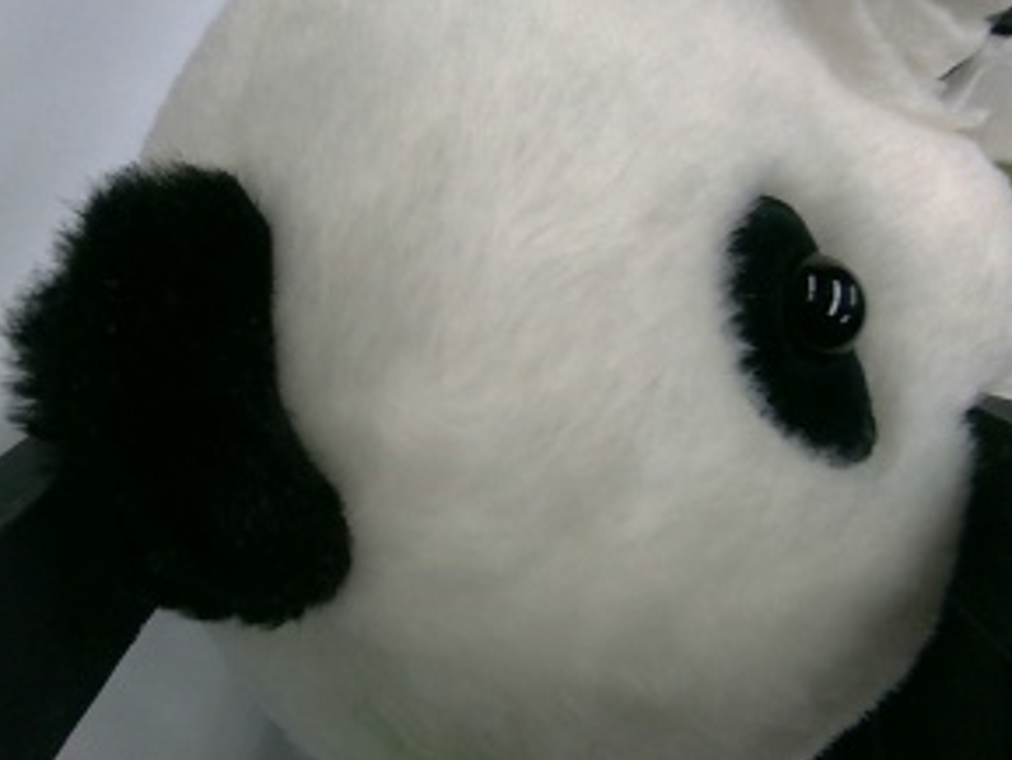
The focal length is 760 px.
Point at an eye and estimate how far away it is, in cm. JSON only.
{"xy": [796, 299], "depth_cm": 7.0}
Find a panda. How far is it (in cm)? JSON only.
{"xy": [527, 316], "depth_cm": 6.9}
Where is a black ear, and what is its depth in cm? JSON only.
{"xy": [141, 327], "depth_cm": 5.9}
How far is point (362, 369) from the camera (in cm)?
6.2
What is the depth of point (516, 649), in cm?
7.4
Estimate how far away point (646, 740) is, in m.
0.078
